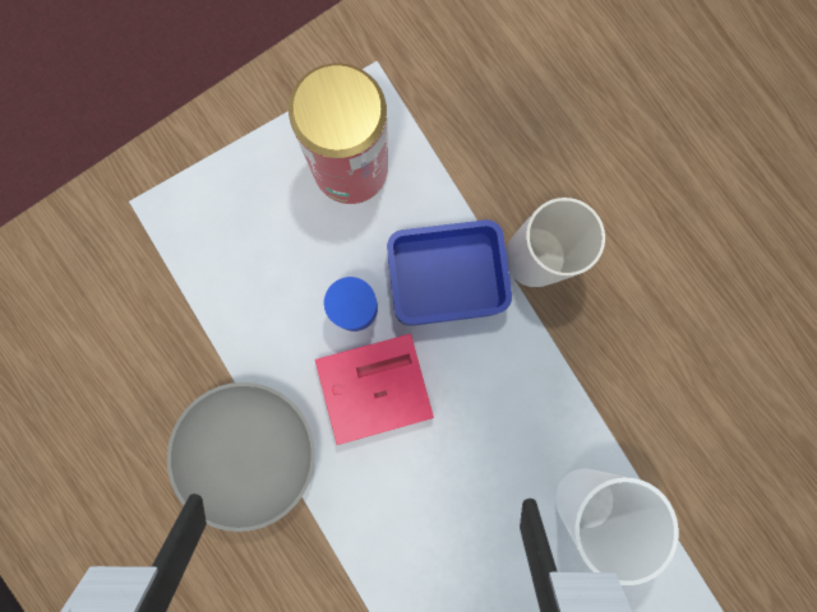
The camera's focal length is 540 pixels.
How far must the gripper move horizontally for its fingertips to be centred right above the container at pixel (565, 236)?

182 mm

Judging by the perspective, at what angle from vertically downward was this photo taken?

5 deg

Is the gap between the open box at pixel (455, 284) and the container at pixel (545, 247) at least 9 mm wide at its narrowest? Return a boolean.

False

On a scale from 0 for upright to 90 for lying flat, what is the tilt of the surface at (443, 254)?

90 deg

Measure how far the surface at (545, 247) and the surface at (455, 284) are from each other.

87 mm

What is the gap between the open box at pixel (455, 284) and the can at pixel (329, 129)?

42 mm

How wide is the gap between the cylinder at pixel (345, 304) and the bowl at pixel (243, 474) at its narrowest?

70 mm

